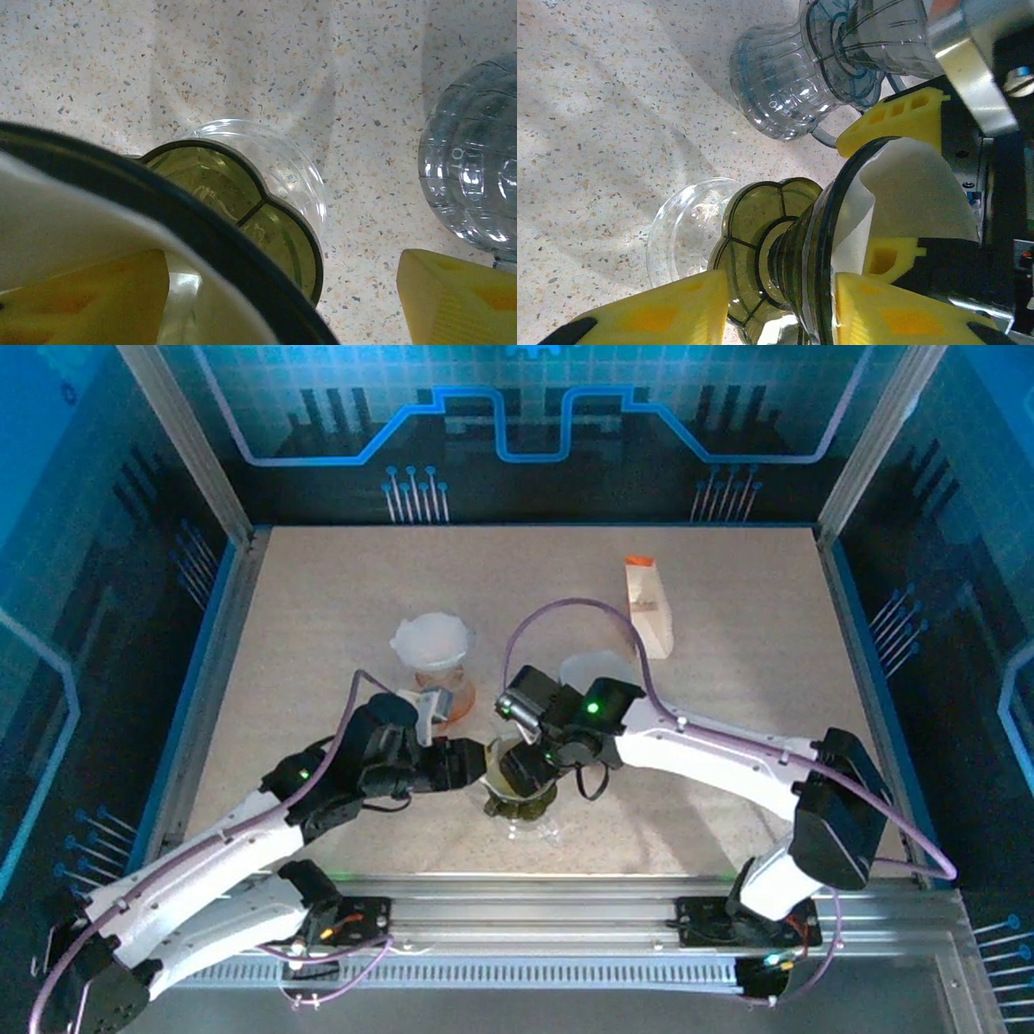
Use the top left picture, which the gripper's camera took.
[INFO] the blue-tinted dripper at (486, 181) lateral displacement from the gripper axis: right 8.7 cm
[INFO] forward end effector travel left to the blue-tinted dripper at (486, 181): 5.1 cm
